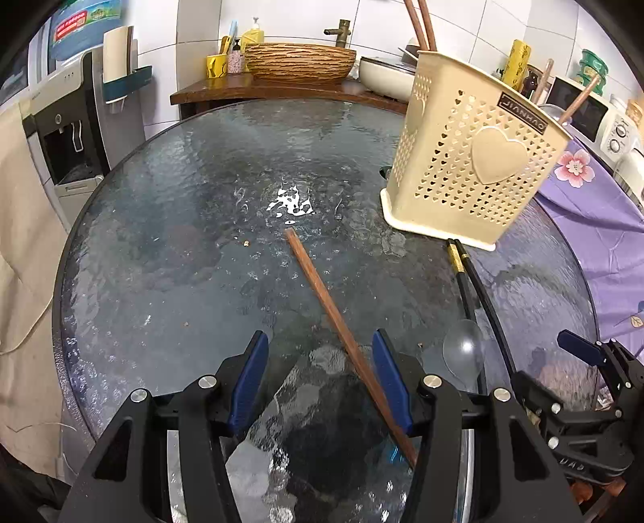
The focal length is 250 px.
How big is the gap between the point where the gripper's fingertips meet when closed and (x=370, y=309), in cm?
4.6

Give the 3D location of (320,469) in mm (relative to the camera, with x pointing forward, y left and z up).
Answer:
(97, 1, -103)

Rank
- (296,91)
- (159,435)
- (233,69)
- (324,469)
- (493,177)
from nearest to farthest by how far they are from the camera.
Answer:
1. (159,435)
2. (324,469)
3. (493,177)
4. (296,91)
5. (233,69)

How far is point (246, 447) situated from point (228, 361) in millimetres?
56

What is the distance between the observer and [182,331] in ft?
0.434

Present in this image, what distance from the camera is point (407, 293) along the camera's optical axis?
17.3cm

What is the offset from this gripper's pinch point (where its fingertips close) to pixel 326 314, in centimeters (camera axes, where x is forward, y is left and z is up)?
(2.4, -0.3, 0.7)

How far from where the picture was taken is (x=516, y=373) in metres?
0.126

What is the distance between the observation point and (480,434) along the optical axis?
0.055 meters

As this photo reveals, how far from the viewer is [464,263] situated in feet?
0.637

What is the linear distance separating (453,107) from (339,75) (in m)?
0.730

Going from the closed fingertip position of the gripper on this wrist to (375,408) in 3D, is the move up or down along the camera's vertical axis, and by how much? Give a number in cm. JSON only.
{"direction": "down", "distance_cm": 4.3}

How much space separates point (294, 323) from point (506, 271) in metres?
0.225

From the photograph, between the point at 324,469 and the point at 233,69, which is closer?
the point at 324,469

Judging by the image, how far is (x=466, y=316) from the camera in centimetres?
16.7

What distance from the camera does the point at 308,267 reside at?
0.169 metres

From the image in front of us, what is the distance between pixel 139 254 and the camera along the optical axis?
16.1 cm

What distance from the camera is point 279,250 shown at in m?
0.182

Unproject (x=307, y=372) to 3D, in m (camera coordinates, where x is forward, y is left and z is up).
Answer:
(0.131, 0.008, -0.057)

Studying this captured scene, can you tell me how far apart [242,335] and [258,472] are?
0.266 feet

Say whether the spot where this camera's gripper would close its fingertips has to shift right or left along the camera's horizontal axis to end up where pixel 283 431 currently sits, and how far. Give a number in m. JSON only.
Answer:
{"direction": "left", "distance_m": 0.019}

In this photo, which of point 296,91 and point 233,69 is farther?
point 233,69

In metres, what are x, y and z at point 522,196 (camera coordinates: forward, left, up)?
(0.163, -0.184, 0.068)

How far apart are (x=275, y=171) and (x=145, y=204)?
0.144 meters

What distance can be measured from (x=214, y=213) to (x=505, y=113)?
0.810 feet

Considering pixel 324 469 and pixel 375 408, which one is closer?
pixel 324 469

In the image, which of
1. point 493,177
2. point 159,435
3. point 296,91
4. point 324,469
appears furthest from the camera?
point 296,91
